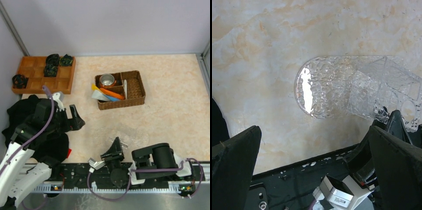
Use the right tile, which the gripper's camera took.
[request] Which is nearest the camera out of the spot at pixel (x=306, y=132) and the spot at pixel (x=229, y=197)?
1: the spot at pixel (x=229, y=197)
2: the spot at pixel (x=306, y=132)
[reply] 1
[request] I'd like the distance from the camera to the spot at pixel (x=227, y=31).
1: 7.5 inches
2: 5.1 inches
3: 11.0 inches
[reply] 3
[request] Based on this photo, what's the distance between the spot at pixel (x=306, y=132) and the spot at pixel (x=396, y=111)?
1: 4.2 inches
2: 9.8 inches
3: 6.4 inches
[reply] 3
